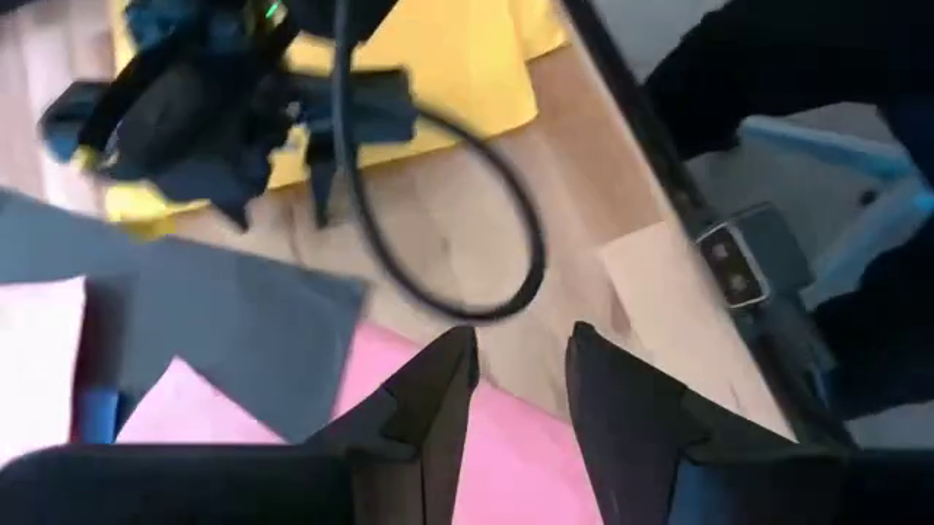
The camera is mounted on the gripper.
depth from camera for the yellow sheet at column 461, row 43
Roughly is fine.
Answer:
33 cm
how much further forward from the fingertips to the dark grey sheet at column 254, row 315
Roughly is fine.
Answer:
18 cm
how far is the hand from the pink sheet at column 44, row 305 at the finger tips
Roughly is fine.
Answer:
38 cm
To center the yellow sheet at column 461, row 43 on the gripper's axis, what sideways and vertical motion is required? Roughly is fine.
Answer:
2 cm to the left, 9 cm up
Which way is the dark grey sheet at column 254, row 315, left or right of the gripper jaws?
Answer:
Left
